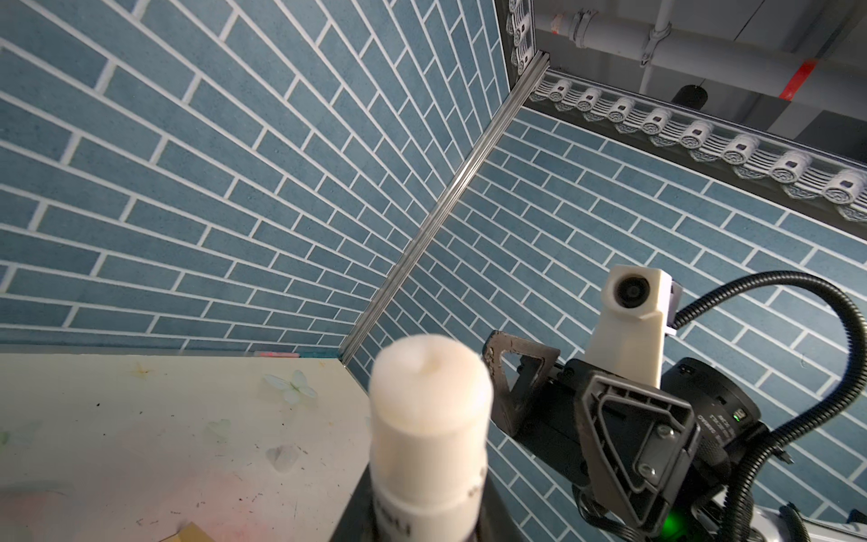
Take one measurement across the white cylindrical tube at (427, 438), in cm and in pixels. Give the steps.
Real size ≈ 2.2 cm
Opposite edges: (372, 438), (485, 438)
Size in pixels = 485 − 372 = 113 px
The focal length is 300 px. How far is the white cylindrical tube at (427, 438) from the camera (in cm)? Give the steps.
Depth = focal length × real size / size in pixels = 300 × 2.2 / 113 = 5.8 cm
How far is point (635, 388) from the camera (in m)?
0.145
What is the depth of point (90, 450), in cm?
33.0
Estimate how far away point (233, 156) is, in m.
0.436
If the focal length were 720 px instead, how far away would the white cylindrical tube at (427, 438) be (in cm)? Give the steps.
Depth = focal length × real size / size in pixels = 720 × 2.2 / 113 = 14.0 cm
